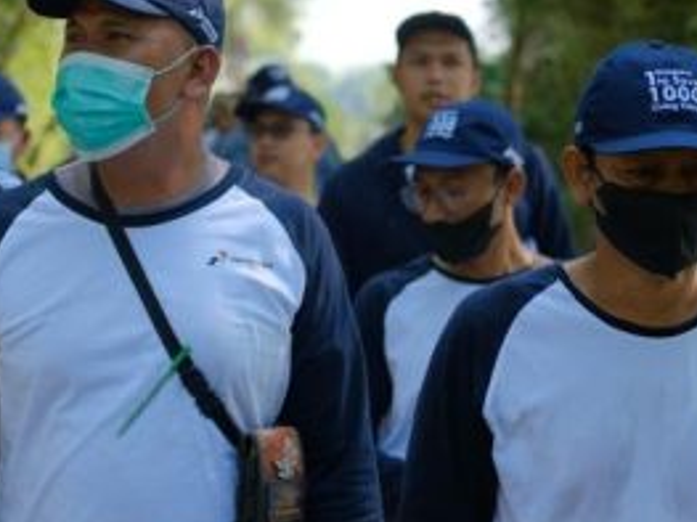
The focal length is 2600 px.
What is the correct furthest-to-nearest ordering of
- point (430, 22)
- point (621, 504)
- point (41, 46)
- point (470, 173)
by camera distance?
point (41, 46), point (430, 22), point (470, 173), point (621, 504)

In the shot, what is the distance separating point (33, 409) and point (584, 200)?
0.96 metres

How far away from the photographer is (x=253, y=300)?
430 cm

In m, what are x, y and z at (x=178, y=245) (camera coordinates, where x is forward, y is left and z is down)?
(4.30, 0.28, -0.03)

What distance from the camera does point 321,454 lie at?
4.39 metres

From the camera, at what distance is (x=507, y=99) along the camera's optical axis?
85.5ft

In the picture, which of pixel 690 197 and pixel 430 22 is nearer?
pixel 690 197

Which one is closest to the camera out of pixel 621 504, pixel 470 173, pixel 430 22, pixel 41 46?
pixel 621 504

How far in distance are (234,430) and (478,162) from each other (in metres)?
2.41

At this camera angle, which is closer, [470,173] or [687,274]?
[687,274]

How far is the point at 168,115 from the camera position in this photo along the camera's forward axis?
4.40 metres

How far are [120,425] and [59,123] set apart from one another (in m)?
0.53

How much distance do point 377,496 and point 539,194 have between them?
329cm

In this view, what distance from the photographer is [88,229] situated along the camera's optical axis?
4.32 m

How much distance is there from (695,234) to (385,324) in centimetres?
248

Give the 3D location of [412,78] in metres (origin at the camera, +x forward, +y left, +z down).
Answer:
(8.64, -0.21, -0.61)

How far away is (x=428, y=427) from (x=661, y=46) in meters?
0.70

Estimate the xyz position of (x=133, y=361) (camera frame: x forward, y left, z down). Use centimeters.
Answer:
(423, 35, 16)

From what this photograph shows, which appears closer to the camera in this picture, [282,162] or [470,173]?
[470,173]

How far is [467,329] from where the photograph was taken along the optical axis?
4.01m

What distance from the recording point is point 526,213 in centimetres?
762

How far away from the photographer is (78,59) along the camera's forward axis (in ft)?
14.6

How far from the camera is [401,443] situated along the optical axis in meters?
6.25
